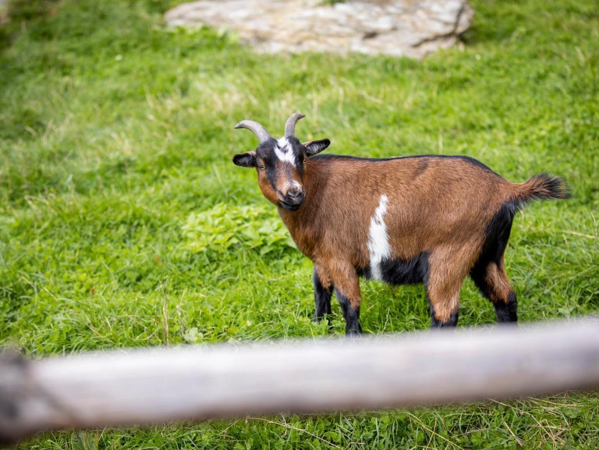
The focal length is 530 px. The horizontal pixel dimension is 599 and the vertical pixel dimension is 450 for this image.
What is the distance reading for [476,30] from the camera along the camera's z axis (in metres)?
8.35

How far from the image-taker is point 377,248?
11.3 ft

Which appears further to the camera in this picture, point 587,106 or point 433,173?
point 587,106

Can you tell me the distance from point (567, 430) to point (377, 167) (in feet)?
6.15

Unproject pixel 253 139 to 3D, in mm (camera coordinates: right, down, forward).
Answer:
(-537, -1003, 6209)

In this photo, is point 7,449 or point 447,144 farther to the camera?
point 447,144

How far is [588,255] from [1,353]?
442 cm

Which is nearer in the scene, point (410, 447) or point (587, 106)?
point (410, 447)

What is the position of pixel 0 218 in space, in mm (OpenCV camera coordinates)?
(-2953, -62, 5202)

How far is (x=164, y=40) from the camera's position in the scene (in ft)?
28.4

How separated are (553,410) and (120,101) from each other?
655 cm

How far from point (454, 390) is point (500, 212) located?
2.10 meters

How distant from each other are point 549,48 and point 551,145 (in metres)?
2.46

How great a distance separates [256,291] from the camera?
4115 millimetres

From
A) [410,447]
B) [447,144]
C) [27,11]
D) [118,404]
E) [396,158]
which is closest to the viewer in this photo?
[118,404]

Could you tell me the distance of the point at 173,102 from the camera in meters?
7.03

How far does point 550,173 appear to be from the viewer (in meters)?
5.13

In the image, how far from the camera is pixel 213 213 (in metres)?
4.87

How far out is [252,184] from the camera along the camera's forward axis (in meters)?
5.43

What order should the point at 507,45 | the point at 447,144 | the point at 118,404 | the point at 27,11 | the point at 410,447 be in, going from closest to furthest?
the point at 118,404 → the point at 410,447 → the point at 447,144 → the point at 507,45 → the point at 27,11

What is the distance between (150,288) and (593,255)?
138 inches

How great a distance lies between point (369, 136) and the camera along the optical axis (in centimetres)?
602

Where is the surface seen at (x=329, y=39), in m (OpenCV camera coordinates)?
(0.46, -2.85, 8.21)
